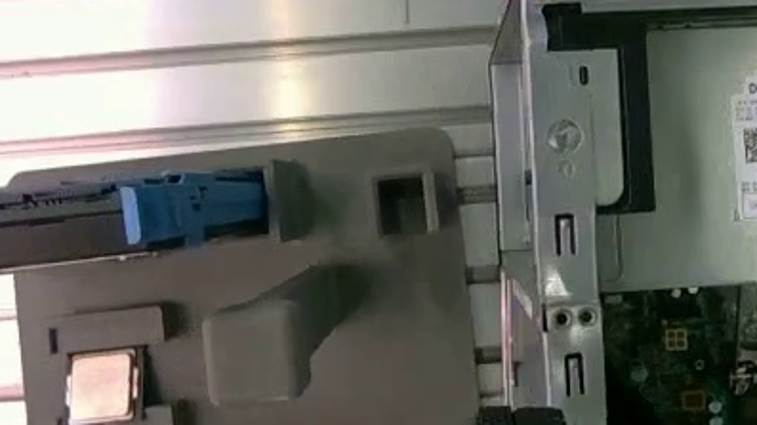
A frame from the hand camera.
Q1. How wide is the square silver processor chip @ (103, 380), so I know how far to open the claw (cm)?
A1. Something like 3.4cm.

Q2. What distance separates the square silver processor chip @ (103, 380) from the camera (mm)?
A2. The square silver processor chip @ (103, 380) sits about 354mm away.

